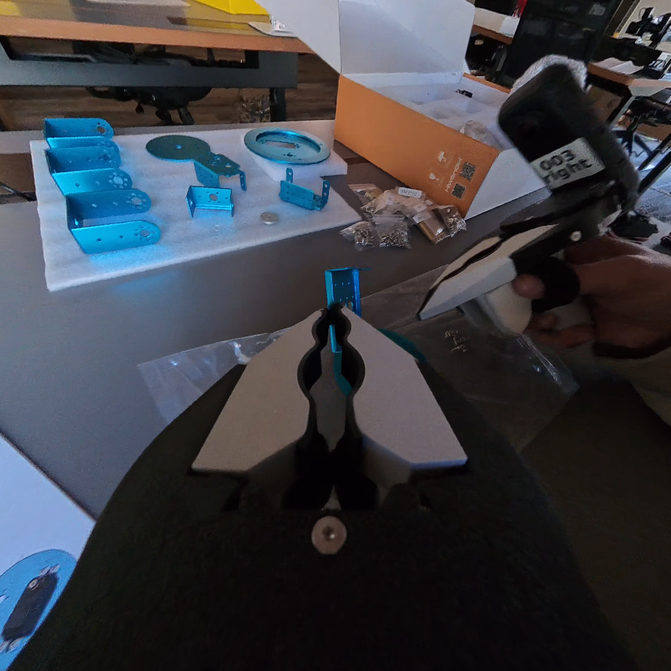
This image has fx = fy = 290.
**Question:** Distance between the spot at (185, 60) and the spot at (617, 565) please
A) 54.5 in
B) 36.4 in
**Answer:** A

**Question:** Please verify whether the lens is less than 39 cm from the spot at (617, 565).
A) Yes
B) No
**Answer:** A

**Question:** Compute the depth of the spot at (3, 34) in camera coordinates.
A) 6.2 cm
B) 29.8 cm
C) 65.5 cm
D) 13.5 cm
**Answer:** C

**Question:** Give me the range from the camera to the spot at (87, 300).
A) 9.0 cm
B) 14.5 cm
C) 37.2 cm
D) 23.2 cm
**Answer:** D

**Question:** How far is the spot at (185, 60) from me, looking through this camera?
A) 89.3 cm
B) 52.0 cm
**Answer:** A

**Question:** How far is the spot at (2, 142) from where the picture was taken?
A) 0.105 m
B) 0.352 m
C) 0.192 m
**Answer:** B

